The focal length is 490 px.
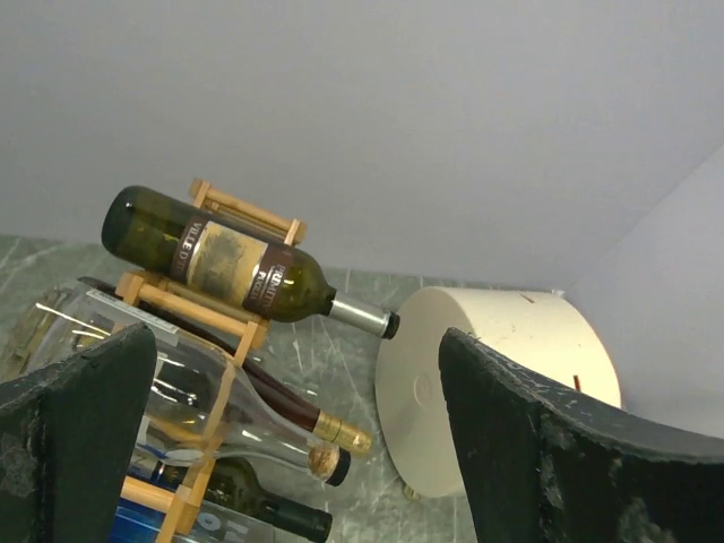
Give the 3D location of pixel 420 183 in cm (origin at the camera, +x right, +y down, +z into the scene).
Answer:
(8.9, -13.6, 77.4)

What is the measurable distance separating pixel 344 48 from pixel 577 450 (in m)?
0.588

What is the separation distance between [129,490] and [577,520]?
299 millimetres

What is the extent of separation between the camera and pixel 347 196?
75.6 centimetres

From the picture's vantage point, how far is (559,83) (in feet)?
2.291

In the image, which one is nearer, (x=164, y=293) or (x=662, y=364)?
(x=164, y=293)

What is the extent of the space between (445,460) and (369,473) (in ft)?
0.392

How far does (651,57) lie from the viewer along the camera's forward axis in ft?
2.312

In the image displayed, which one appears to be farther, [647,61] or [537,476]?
[647,61]

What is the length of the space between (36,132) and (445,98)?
20.62 inches

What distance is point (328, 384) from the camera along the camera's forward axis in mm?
689

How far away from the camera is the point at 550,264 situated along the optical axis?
1.016 meters

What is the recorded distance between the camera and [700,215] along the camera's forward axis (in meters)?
0.884

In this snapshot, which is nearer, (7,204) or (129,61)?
(129,61)

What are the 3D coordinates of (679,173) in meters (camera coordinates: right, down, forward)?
(0.551, -0.171, 0.903)

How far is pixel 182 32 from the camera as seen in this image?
1.712 ft

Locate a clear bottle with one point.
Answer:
(177, 391)

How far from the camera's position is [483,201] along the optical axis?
32.97 inches
